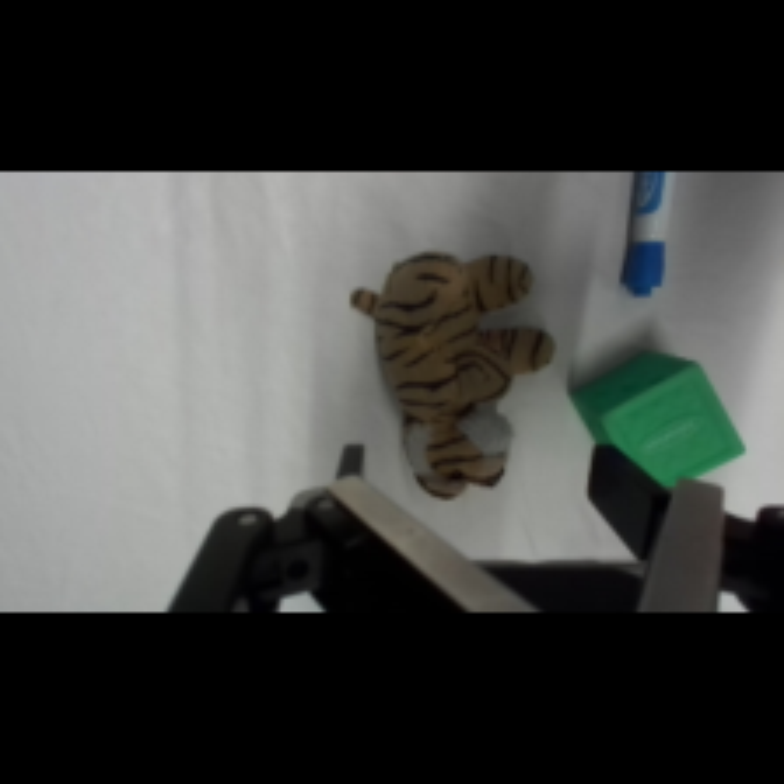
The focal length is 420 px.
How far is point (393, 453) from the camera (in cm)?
28.3
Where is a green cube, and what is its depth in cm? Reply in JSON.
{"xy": [663, 411], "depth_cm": 21.4}
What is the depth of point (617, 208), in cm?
24.0
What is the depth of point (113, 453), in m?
0.299
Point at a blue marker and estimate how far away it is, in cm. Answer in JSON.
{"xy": [642, 271], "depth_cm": 23.4}
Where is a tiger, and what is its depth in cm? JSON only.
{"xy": [439, 365], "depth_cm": 20.8}
